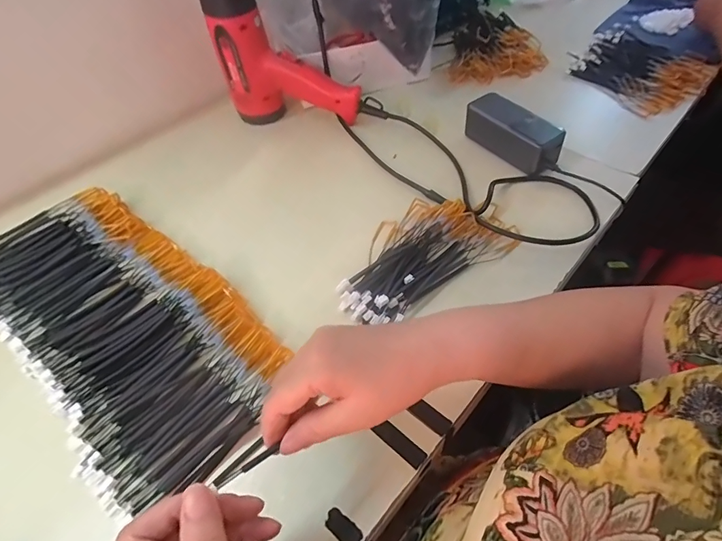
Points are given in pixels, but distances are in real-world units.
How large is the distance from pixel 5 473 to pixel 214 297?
209mm

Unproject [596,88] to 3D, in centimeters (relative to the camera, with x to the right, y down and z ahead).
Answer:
(38.6, -29.9, 65.4)

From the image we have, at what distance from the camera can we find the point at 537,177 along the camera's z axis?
1.704 feet

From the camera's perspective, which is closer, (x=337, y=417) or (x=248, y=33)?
(x=337, y=417)

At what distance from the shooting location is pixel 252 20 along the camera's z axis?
562 millimetres

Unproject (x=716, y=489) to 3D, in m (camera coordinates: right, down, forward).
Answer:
(0.156, 0.096, 0.169)

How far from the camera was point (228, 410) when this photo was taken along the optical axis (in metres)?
0.377

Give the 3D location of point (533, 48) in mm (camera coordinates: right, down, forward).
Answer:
(307, -393, 719)

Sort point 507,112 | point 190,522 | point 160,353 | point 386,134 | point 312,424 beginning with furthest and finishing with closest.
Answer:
point 386,134
point 507,112
point 160,353
point 312,424
point 190,522

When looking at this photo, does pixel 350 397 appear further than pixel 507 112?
No

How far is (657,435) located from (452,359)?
4.60 inches

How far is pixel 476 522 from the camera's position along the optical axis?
24.2cm

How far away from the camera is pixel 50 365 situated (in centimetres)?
42.4

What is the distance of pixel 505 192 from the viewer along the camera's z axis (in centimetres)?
50.4

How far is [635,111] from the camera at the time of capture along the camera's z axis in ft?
1.991

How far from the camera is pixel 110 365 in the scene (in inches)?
16.41

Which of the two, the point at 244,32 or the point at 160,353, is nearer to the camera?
the point at 160,353

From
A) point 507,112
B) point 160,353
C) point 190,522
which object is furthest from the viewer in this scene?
point 507,112

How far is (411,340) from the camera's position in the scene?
0.264 metres

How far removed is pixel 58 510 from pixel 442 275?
0.380 meters

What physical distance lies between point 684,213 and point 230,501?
0.802 m

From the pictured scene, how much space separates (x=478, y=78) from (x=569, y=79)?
0.506ft

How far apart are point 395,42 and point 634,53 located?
409 millimetres
